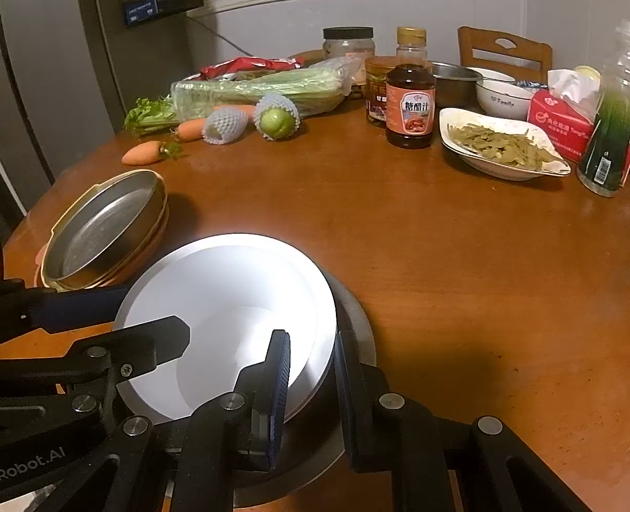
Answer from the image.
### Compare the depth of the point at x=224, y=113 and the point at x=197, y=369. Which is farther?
The point at x=224, y=113.

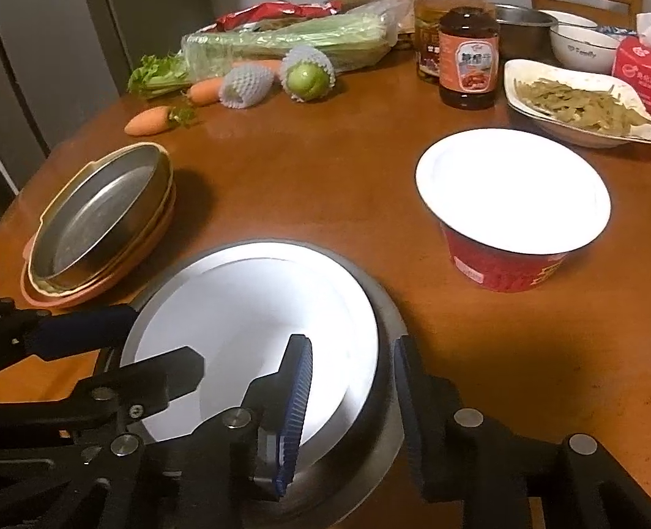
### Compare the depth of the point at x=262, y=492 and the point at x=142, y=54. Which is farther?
The point at x=142, y=54.

